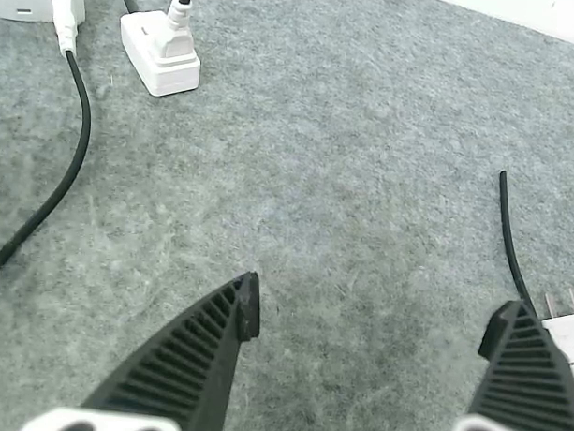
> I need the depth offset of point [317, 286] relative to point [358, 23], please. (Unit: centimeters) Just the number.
-12.2
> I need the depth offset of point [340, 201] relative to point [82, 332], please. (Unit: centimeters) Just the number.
6.5
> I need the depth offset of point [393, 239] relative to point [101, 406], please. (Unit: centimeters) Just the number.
14.9
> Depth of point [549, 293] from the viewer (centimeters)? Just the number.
23.2
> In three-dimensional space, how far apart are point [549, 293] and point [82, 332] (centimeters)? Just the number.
23.0
